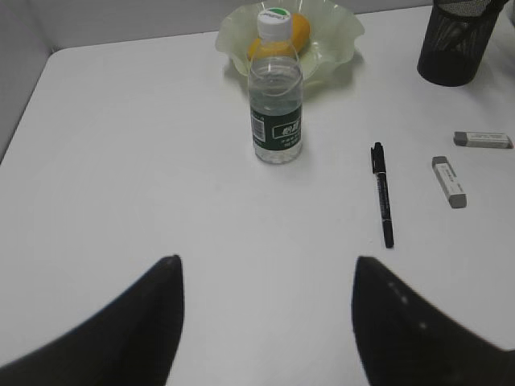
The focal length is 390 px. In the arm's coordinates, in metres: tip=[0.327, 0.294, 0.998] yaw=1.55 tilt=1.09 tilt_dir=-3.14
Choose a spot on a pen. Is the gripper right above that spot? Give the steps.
Pen: pixel (382, 194)
Where the gripper would land: below the picture
Offset right in the picture ≈ 0.121 m
Offset up in the picture ≈ 0.218 m
Picture right, in the arm's axes = (cos(yaw), sin(yaw)) = (cos(1.55), sin(1.55)) = (0.021, 1.000)
Picture up, in the arm's axes = (-sin(yaw), cos(yaw)) = (-1.000, 0.021)
Move = offset right × picture right + offset up × picture up = 0.121 × (0.021, 1.000) + 0.218 × (-1.000, 0.021) = (-0.215, 0.126) m
Goal = tip + move = (0.327, 0.294) + (-0.215, 0.126) = (0.112, 0.420) m
Length of the move = √((-0.215)² + 0.126²) = 0.249 m
Lined up (within 0.02 m)? 0.249 ≥ 0.02, so no
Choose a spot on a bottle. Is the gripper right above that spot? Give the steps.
Bottle: pixel (275, 104)
Where the gripper would land: below the picture
Offset right in the picture ≈ 0.008 m
Offset up in the picture ≈ 0.276 m
Picture right, in the arm's axes = (cos(yaw), sin(yaw)) = (cos(1.55), sin(1.55)) = (0.021, 1.000)
Picture up, in the arm's axes = (-sin(yaw), cos(yaw)) = (-1.000, 0.021)
Move = offset right × picture right + offset up × picture up = 0.008 × (0.021, 1.000) + 0.276 × (-1.000, 0.021) = (-0.276, 0.014) m
Goal = tip + move = (0.327, 0.294) + (-0.276, 0.014) = (0.051, 0.308) m
Length of the move = √((-0.276)² + 0.014²) = 0.276 m
Lined up (within 0.02 m)? 0.276 ≥ 0.02, so no
